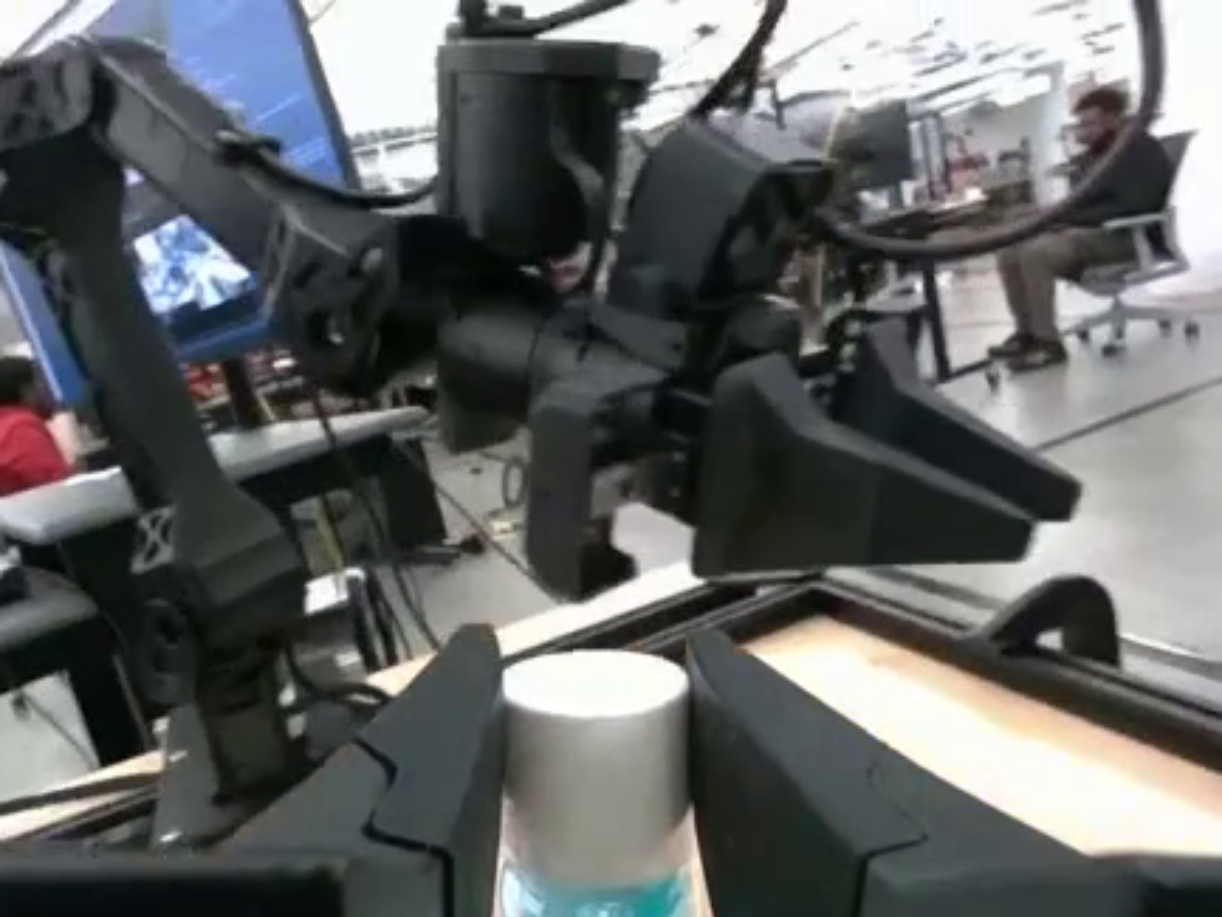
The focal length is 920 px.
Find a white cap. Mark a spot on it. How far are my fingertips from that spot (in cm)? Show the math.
Where the fingertips would meet: at (595, 665), depth ≈ 10.9 cm
White cap: at (596, 703), depth ≈ 9.7 cm
Ahead = object depth - fingertip depth = 9.7 - 10.9 = -1.2 cm
Right of the fingertips ≈ -0.1 cm
Down from the fingertips ≈ 0.2 cm
Total distance = √(ahead² + right² + down²) = √((-1.2)² + (-0.1)² + 0.2²) = 1.2 cm
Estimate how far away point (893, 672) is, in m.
0.503
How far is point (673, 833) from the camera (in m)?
0.098
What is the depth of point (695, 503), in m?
0.243
